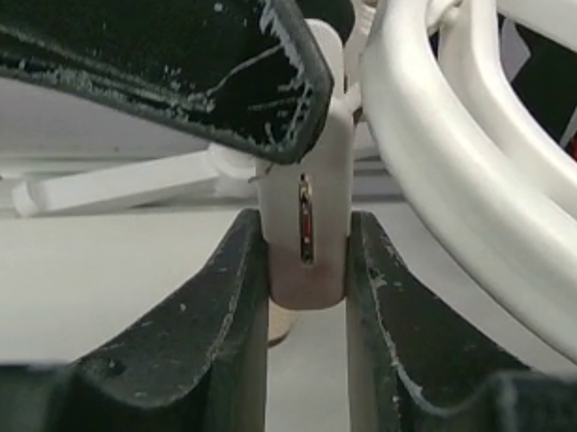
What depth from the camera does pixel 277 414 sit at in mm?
522

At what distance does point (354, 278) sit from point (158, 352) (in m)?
0.04

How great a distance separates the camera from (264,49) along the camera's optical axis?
0.09 meters

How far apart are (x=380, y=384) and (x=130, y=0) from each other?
0.168 feet

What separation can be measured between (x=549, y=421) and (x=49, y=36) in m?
0.07

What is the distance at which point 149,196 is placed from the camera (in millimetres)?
606

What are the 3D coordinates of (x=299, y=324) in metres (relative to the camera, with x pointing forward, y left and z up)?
(0.567, -0.009, -0.080)

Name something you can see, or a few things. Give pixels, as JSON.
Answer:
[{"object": "small white clip", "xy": [303, 171]}]

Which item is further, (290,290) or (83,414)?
(290,290)

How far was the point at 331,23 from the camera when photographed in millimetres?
138

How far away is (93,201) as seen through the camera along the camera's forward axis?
584mm

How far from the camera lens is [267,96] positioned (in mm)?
90

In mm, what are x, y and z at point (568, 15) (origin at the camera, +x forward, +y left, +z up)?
(152, -60, 43)

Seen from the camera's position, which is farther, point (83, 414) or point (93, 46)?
point (93, 46)

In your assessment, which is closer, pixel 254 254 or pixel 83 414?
pixel 83 414

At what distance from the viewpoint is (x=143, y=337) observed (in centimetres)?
8.7

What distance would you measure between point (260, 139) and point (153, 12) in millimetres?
20

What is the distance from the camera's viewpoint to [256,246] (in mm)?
122
